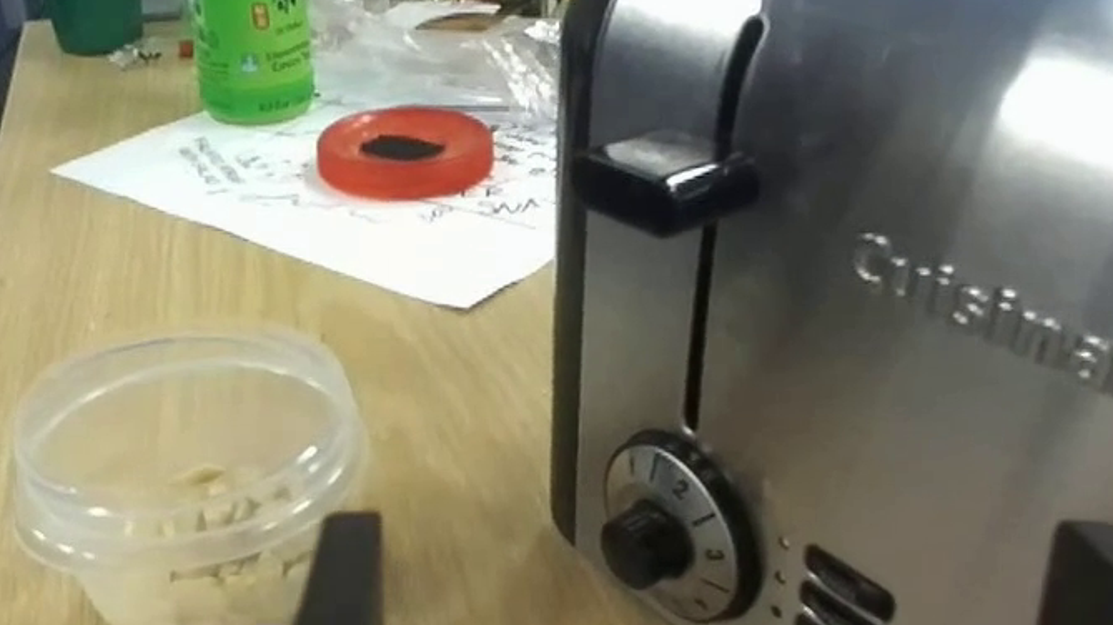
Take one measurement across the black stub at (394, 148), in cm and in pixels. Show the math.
Physical size ≈ 4.2 cm
Endpoints: (358, 148), (445, 148)
Size in pixels = 445 - 358 = 87 px
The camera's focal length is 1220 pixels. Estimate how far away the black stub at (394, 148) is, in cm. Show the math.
Depth = focal length × physical size / size in pixels = 1220 × 4.2 / 87 = 58.9 cm
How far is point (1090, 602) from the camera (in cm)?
15.0
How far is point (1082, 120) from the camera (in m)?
0.20
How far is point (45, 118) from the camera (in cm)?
67.8
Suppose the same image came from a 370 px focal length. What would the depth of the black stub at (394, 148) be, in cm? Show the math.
Depth = focal length × physical size / size in pixels = 370 × 4.2 / 87 = 17.9 cm
